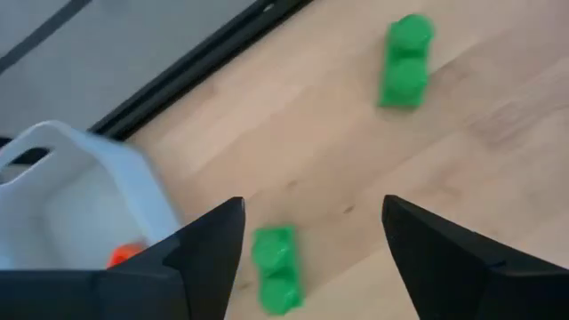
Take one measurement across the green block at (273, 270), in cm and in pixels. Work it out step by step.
Physical size ≈ 3.0 cm
Opposite edges: (259, 273), (298, 267)
Size in the image = √((298 − 259)² + (273 − 267)²) = 39 px
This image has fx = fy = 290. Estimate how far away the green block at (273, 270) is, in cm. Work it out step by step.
Depth = focal length × physical size ÷ size in the image = 290 × 3.0 ÷ 39 = 22.3 cm
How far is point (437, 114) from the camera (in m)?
0.227
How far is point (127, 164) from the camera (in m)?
0.220
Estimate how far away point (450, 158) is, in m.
0.224
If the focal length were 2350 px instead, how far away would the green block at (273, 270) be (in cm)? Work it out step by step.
Depth = focal length × physical size ÷ size in the image = 2350 × 3.0 ÷ 39 = 180.8 cm
